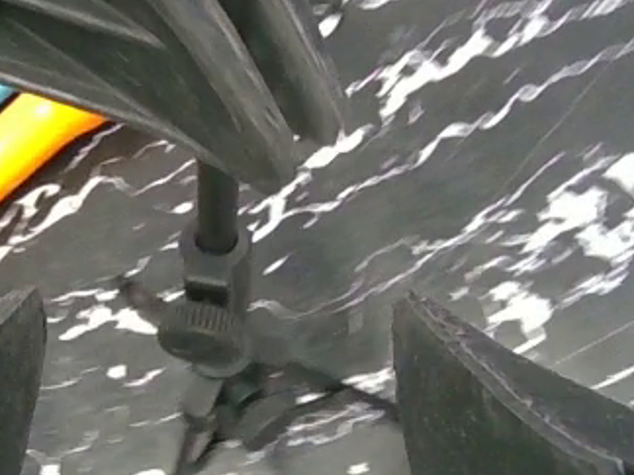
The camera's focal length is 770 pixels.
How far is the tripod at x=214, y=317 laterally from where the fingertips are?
0.1 cm to the left
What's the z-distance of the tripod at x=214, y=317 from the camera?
19.4 cm
